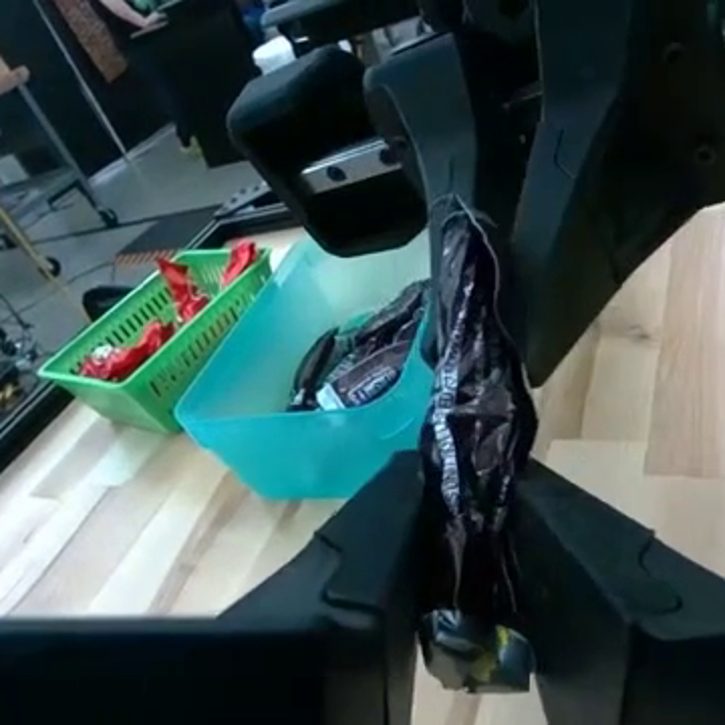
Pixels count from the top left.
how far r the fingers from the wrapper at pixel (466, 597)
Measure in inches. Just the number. 1.0
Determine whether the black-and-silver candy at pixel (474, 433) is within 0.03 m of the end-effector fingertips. yes
